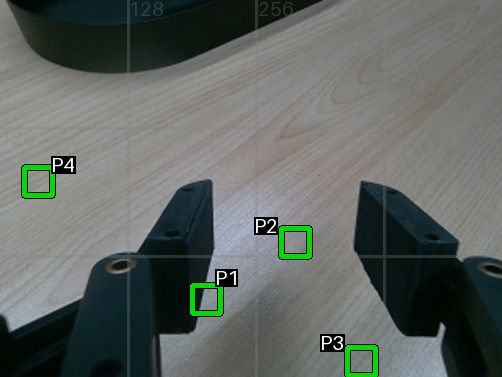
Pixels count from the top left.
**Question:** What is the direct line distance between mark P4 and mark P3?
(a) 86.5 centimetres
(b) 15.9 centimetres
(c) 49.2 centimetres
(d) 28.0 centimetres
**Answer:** b

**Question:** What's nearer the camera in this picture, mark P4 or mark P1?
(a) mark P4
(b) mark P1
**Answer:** b

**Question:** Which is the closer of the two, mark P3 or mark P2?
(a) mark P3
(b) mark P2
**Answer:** a

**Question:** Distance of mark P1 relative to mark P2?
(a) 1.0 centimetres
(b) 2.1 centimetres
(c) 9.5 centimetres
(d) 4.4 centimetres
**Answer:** d

